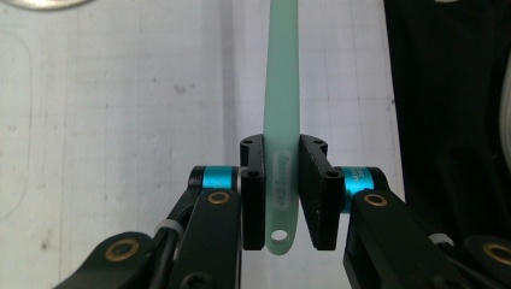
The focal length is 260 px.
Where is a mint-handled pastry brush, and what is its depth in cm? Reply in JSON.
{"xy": [281, 130], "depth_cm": 9.4}
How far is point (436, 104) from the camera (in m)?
0.299
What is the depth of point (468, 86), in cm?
29.0
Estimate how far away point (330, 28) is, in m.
0.204
